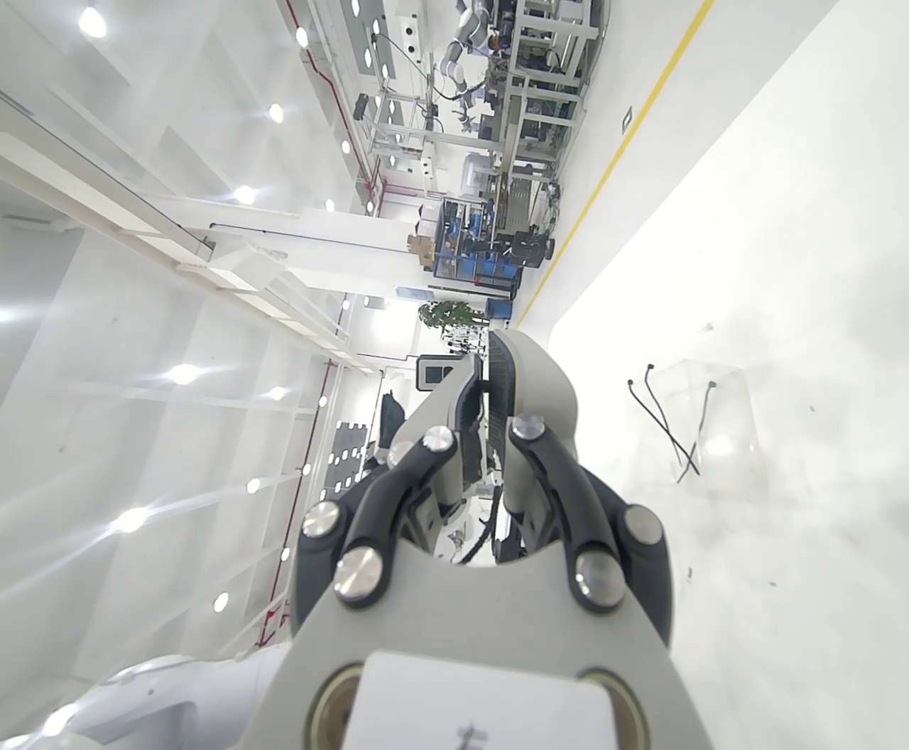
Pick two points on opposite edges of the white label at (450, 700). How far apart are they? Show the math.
Real size ≈ 3.5 cm
Endpoints: (356, 700), (609, 700)
Size in pixels = 609 − 356 = 253 px
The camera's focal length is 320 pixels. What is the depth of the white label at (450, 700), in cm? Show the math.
Distance = focal length × real size / size in pixels = 320 × 3.5 / 253 = 4.4 cm
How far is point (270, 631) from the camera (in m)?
5.634
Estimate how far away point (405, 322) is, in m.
7.097
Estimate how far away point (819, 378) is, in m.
0.186
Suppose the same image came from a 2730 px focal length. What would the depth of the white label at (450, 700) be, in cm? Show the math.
Distance = focal length × real size / size in pixels = 2730 × 3.5 / 253 = 37.8 cm
